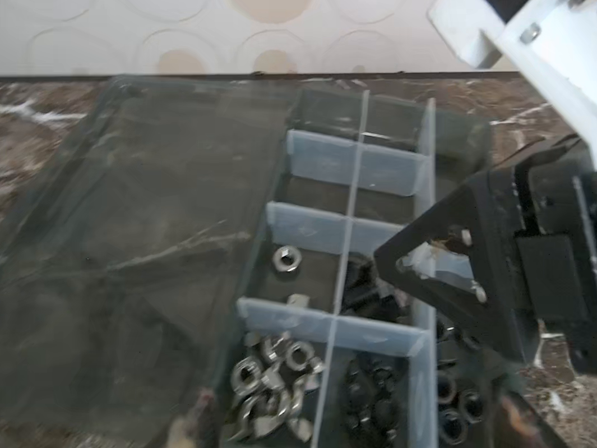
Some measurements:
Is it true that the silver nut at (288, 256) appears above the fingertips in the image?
yes

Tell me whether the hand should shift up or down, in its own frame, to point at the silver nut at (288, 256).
down

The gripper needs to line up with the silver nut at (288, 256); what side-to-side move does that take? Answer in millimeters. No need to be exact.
55 left

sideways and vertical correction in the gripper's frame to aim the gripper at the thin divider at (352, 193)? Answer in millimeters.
1 left and 45 down

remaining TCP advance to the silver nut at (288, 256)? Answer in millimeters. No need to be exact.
204

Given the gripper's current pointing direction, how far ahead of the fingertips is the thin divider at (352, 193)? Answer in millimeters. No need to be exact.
210

